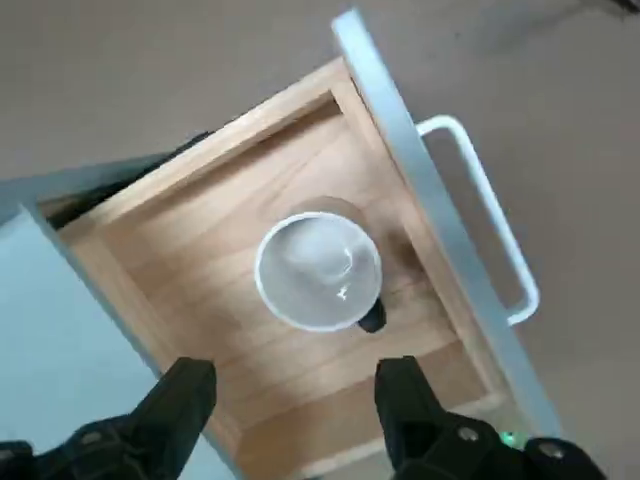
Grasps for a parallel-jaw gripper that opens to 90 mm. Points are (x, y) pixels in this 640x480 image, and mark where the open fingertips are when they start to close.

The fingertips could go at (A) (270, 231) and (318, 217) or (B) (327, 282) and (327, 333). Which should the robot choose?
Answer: B

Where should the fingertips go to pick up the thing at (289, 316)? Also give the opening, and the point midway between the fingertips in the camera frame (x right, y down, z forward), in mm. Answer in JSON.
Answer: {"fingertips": [[283, 201], [305, 246]], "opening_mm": 40, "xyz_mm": [-22, -15, 304]}

